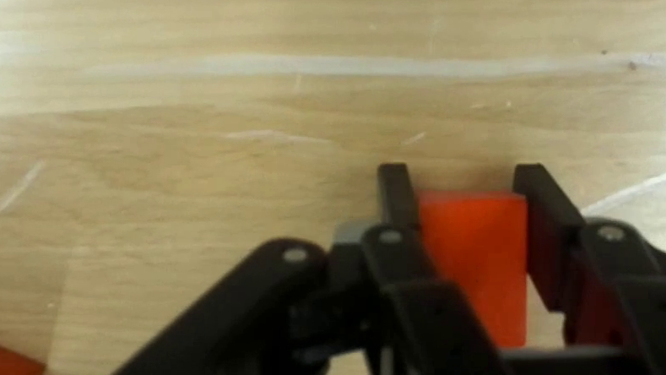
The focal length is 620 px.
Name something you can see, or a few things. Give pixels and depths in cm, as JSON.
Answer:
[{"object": "red-orange rectangular block", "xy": [480, 252], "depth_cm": 14.5}]

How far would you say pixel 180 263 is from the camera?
0.559 feet

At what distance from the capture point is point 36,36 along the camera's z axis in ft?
0.540

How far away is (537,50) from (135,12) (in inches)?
4.18

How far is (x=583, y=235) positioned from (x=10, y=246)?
145 mm

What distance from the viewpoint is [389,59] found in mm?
164

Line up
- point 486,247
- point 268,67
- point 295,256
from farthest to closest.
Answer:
point 268,67
point 486,247
point 295,256

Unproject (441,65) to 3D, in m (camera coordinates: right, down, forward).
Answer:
(0.029, -0.033, 0.164)

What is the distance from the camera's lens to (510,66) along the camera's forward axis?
16.4 cm

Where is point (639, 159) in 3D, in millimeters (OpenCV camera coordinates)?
(84, -8, 166)

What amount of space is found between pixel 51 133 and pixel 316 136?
0.228 ft

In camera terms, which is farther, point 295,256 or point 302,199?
point 302,199

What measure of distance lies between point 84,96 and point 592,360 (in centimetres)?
13.7

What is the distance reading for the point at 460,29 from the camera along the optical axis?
16.3 centimetres

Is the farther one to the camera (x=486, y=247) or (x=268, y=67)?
(x=268, y=67)

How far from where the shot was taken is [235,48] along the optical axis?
0.164 m

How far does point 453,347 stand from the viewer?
0.086 metres

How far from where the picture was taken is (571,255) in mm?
127
